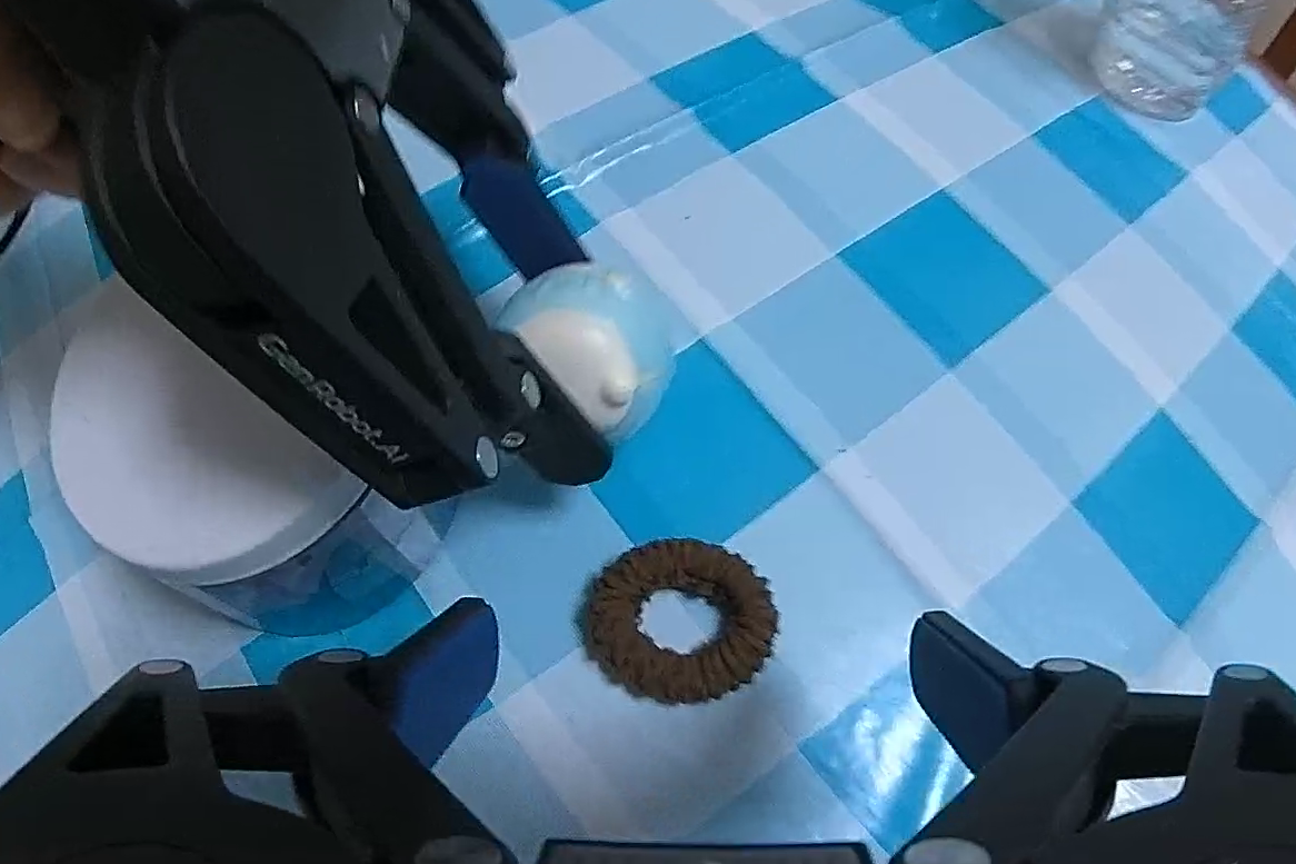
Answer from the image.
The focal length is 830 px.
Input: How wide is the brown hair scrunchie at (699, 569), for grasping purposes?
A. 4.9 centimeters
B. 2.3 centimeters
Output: A.
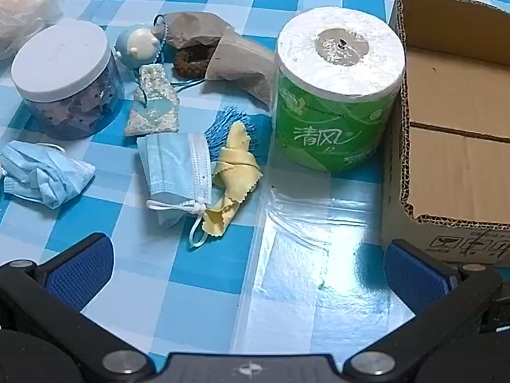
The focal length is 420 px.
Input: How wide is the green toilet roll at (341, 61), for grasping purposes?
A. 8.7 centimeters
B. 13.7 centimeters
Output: A.
